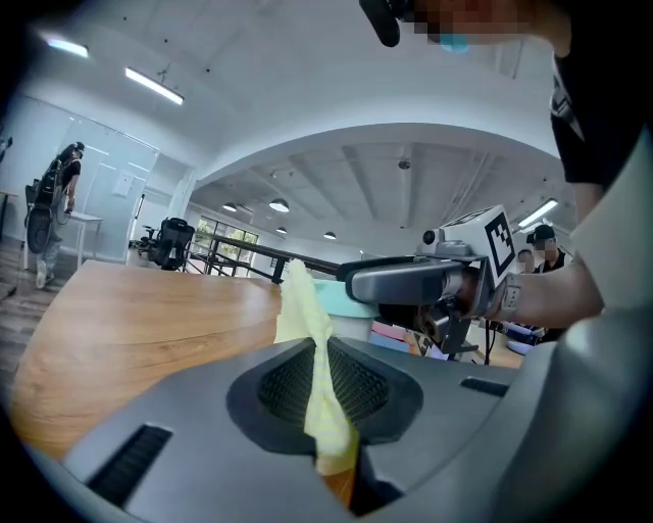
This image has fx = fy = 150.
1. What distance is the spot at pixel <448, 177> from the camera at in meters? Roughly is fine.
Approx. 2.6 meters
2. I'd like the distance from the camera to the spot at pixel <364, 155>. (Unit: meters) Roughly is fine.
Approx. 3.0 meters
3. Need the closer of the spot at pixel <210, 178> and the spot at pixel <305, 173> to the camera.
The spot at pixel <210, 178>
